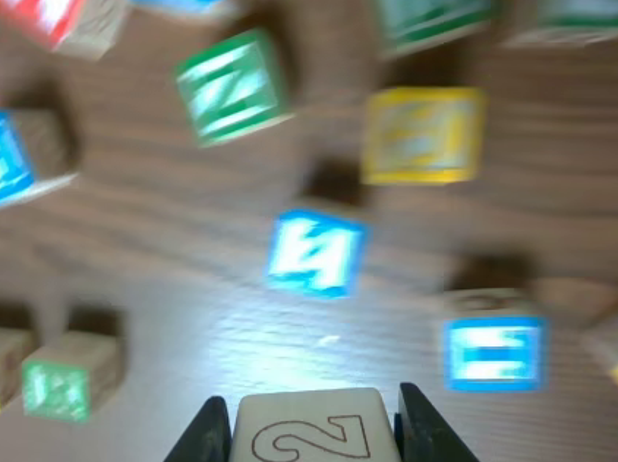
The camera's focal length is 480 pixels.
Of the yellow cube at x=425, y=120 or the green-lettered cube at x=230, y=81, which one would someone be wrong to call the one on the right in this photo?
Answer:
the green-lettered cube
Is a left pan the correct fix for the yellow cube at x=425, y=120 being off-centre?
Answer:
no
